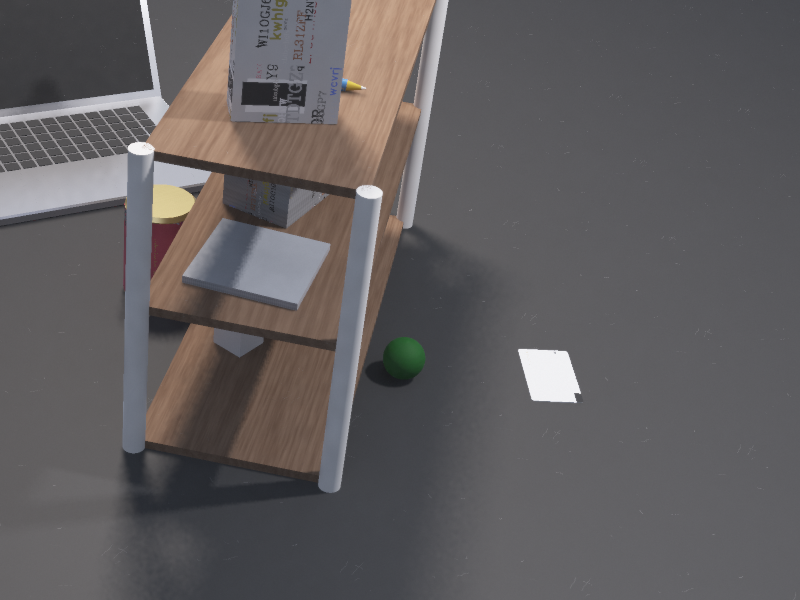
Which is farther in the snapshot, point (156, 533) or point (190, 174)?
point (190, 174)

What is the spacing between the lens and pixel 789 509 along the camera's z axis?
1255mm

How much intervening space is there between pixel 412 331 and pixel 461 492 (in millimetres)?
247

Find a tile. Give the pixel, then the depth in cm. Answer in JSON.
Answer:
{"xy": [257, 264], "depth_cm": 117.9}

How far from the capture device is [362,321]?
1.090 meters

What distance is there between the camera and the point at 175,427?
122.3 cm

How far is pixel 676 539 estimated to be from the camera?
1.201m

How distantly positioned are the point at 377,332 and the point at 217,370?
0.618 ft

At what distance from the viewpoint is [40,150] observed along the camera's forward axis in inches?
62.72

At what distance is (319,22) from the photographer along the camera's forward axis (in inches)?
41.53

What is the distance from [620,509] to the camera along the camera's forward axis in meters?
1.224

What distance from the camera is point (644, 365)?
1.416m

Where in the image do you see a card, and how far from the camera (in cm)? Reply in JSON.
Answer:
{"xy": [550, 376], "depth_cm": 137.6}

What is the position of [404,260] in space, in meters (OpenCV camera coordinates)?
(0.005, -0.045, 1.523)

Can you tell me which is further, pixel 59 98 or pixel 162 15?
pixel 162 15

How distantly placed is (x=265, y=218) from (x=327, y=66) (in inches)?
8.60

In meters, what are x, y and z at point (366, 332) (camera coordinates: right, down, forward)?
(-0.035, 0.034, 1.384)

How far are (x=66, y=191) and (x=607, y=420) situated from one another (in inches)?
26.33

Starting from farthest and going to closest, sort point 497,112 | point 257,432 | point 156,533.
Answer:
point 497,112
point 257,432
point 156,533
